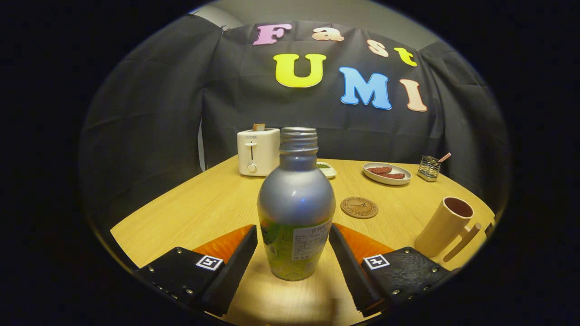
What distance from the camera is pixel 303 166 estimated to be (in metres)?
0.102

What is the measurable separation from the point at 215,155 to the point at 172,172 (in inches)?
11.90

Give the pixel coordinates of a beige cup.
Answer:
[446,226]

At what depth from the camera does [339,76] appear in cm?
64.4

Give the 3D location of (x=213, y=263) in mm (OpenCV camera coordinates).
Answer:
(-51, 68, 64)

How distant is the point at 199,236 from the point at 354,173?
0.514 meters

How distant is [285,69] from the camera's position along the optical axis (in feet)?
2.098

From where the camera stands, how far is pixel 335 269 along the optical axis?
14.3 centimetres

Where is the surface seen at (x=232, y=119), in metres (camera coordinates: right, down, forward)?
(-0.345, -0.317, 0.733)

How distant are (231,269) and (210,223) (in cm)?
20.1

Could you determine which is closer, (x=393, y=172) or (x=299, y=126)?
(x=393, y=172)

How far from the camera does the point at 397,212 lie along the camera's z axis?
10.22 inches

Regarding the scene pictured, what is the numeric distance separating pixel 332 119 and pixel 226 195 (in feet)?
2.132

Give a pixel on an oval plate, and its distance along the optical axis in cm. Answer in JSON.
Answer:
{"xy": [398, 179], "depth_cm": 41.6}

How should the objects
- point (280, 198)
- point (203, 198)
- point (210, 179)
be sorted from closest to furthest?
1. point (280, 198)
2. point (203, 198)
3. point (210, 179)

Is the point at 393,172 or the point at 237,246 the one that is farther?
the point at 393,172

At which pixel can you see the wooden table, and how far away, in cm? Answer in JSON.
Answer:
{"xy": [204, 208], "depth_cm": 27.5}

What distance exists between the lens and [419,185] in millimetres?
387

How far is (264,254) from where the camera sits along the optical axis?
0.172 metres

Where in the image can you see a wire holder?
(428,167)

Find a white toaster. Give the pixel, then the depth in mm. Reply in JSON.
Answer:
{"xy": [258, 152], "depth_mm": 443}

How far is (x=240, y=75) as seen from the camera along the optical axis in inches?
25.27

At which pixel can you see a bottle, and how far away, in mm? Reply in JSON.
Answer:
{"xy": [295, 204], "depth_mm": 92}
